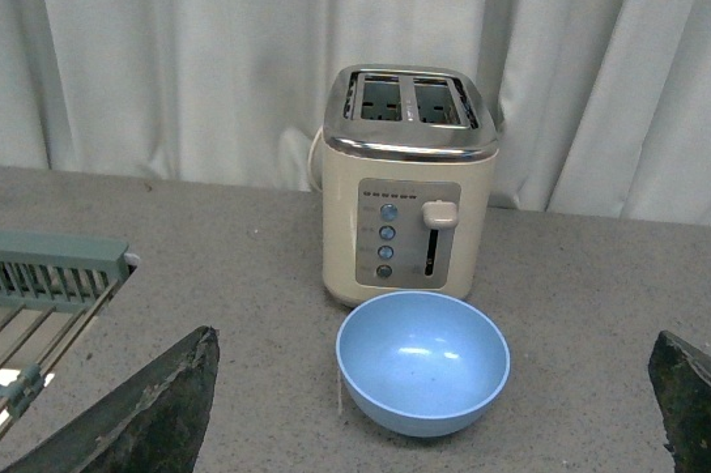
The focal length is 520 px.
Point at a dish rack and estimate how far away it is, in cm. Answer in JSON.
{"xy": [28, 307], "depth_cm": 59.6}
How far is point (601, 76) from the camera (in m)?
0.593
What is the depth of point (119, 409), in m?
0.074
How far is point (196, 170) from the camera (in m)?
0.743
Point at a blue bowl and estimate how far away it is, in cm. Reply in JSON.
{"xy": [421, 362], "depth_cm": 46.0}
